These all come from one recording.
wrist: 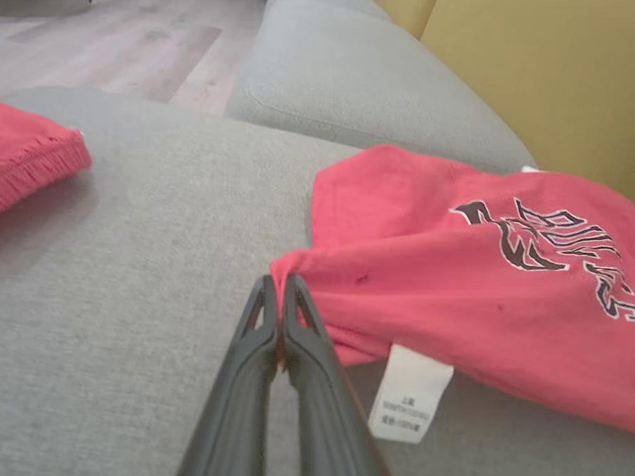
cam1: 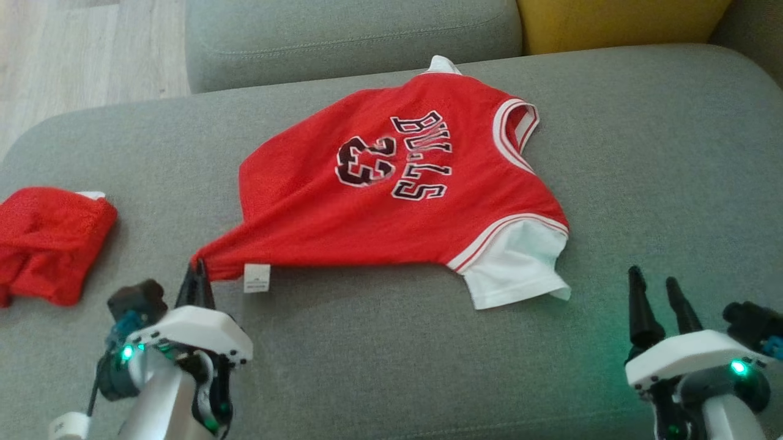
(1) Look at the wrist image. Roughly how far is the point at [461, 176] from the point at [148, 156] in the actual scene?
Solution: My estimate is 12 in.
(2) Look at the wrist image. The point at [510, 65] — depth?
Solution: I'd say 33 in.
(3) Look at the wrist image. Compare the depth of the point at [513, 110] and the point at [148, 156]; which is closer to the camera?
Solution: The nearer one is the point at [148, 156].
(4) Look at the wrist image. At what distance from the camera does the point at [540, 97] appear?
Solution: Roughly 29 in from the viewpoint.
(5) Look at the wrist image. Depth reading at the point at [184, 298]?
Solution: 7 in from the camera.
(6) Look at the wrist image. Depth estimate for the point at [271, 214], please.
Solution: It's roughly 9 in from the lens.
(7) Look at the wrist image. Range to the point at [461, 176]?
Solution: It's 14 in away.
